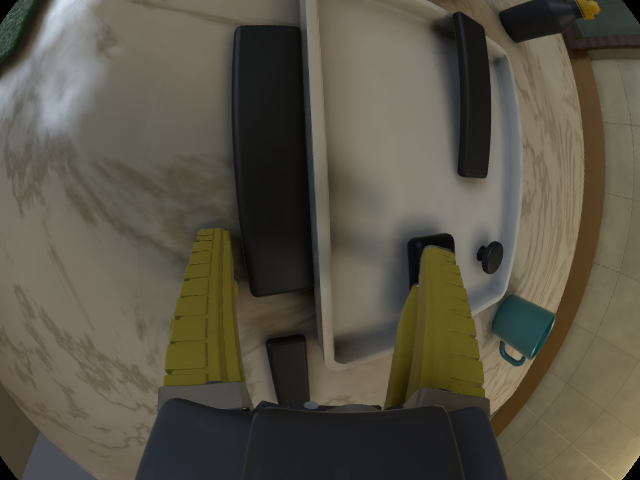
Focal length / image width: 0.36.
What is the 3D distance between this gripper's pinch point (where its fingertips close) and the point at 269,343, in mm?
75

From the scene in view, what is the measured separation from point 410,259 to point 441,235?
0.033 m

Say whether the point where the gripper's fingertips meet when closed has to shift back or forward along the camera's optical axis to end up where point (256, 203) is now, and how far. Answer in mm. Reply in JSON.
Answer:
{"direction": "back", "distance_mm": 19}

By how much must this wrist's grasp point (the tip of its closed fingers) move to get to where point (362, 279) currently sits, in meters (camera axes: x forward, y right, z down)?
(0.025, 0.028, 0.013)

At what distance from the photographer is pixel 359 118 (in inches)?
5.48

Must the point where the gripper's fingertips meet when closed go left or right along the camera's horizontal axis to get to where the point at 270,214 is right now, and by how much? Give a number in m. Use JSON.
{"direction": "left", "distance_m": 0.032}

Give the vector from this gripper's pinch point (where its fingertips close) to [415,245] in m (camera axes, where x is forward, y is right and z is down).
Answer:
(0.013, 0.065, -0.012)

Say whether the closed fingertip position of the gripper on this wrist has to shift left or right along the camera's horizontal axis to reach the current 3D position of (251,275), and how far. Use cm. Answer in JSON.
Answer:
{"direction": "left", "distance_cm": 4.6}

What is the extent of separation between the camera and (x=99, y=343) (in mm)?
122

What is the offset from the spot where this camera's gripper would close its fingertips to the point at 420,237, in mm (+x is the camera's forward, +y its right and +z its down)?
(15, 70, -18)

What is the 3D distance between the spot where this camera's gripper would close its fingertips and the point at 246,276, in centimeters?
5.4

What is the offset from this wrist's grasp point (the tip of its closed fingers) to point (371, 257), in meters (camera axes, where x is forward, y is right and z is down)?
(0.022, 0.034, -0.003)

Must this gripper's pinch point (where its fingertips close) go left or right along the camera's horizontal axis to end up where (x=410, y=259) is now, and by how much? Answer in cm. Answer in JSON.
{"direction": "right", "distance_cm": 6.3}

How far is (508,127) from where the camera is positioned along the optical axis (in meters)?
0.181

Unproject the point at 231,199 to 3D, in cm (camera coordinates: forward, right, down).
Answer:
(13.5, -5.5, -2.5)

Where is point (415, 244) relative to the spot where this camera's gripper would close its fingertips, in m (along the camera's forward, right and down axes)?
(0.013, 0.065, -0.013)

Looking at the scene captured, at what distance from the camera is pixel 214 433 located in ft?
0.114

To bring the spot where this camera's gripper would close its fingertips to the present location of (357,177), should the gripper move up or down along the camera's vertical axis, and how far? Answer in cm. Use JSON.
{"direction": "up", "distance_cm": 5.8}
